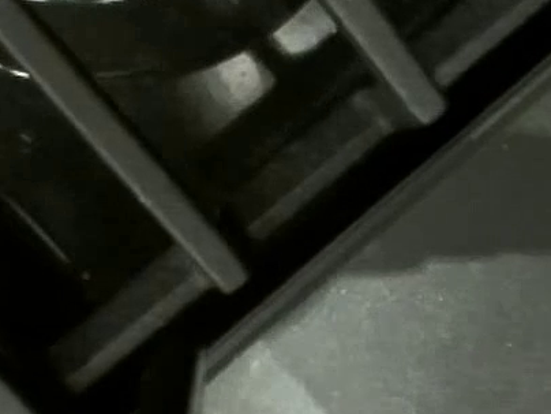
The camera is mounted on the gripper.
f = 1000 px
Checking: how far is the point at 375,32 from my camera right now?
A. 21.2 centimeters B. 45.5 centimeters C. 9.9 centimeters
A

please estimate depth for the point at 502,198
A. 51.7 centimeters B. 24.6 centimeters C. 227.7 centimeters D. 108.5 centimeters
B

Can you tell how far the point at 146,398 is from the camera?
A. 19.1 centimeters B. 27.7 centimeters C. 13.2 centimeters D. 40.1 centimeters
C

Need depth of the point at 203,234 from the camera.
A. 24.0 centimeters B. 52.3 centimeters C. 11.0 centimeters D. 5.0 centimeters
A

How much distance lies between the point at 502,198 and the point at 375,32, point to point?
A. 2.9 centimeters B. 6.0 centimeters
B

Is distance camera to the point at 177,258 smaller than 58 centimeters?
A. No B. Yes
B

